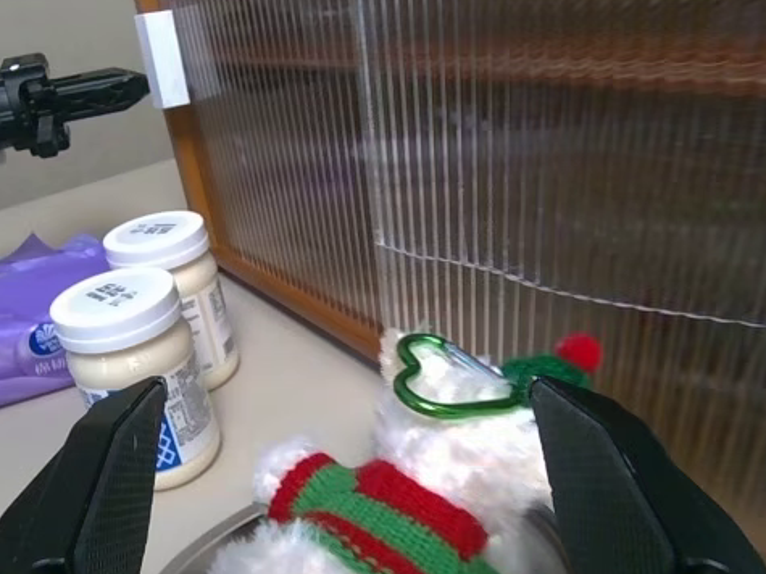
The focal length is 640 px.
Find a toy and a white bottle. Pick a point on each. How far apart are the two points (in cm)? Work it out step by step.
Toy: at (376, 565), depth ≈ 16.9 cm
White bottle: at (121, 329), depth ≈ 26.8 cm
Offset across the image ≈ 11.6 cm
Depth offset = 26.8 - 16.9 = 9.9 cm
Distance = √(offset across the image² + depth offset²) = √(11.6² + 9.9²) = 15.3 cm
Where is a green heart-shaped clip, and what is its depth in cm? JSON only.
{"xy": [420, 403], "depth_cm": 18.0}
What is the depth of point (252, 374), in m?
0.384
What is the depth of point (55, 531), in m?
0.071
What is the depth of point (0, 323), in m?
0.368
